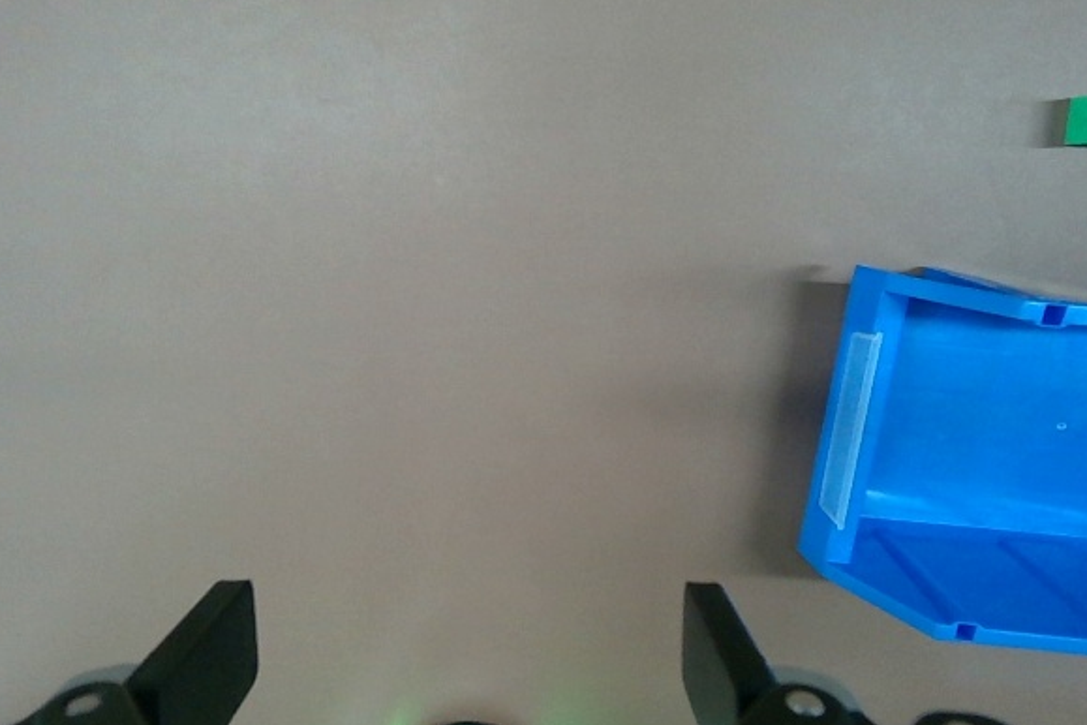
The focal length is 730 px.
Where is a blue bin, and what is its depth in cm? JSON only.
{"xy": [958, 508], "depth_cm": 58.7}
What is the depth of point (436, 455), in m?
0.621
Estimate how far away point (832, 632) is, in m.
0.633
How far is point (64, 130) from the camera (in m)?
0.577
